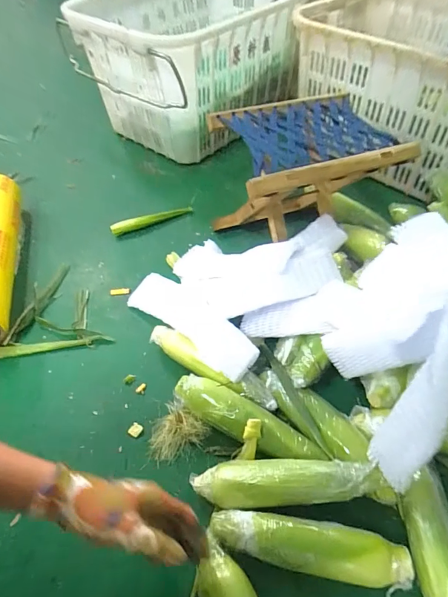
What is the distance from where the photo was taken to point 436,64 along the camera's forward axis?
73.8cm

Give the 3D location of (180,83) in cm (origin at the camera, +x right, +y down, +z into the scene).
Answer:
(-8.5, -42.2, 77.7)

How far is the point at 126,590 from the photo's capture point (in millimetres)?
426

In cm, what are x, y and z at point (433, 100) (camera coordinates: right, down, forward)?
(43.2, -40.3, 78.3)

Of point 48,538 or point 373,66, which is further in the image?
point 373,66

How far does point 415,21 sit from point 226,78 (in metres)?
0.74

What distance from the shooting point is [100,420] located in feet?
1.82

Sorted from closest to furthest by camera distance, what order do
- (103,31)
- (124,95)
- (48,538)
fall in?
1. (48,538)
2. (103,31)
3. (124,95)

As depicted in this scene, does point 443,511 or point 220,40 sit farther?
point 220,40

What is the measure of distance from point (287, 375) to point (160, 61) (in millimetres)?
649

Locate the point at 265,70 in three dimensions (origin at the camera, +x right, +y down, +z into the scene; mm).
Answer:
(113, -602, 1037)

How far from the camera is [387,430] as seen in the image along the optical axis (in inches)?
16.78

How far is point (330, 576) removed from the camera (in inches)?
15.49

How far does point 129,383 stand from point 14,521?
23.3 cm

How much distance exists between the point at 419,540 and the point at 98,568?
39.6cm

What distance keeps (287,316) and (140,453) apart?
0.974 ft

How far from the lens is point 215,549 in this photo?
0.41 meters

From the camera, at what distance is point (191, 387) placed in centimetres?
54.1

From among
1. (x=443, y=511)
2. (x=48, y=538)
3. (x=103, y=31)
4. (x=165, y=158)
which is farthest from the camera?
(x=165, y=158)

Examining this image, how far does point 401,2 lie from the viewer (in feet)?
3.83

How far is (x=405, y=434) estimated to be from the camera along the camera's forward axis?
40.0cm

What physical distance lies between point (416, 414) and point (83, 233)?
926 mm

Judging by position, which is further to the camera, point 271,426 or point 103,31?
point 103,31
